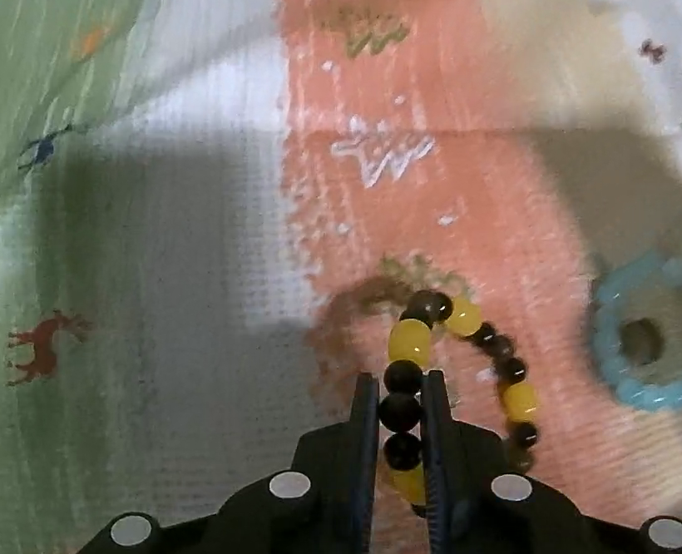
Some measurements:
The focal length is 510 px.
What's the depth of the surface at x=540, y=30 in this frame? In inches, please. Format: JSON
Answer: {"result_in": 10.0}
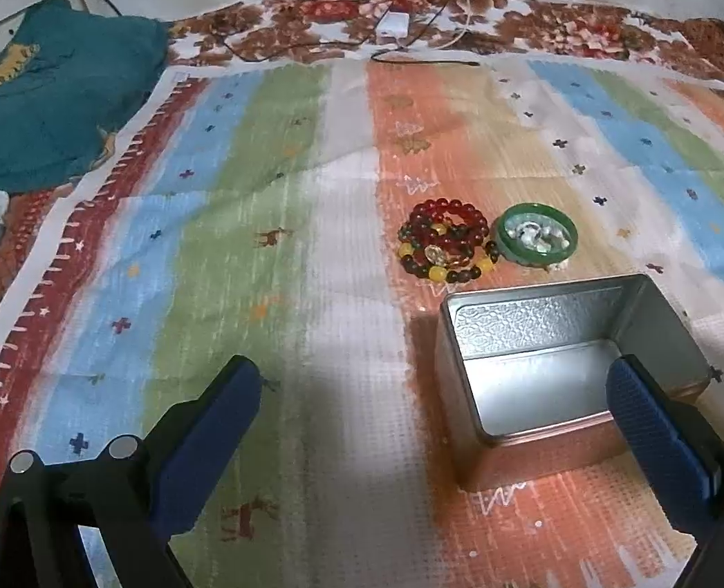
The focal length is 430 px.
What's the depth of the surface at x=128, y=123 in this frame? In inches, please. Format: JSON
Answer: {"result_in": 22.8}
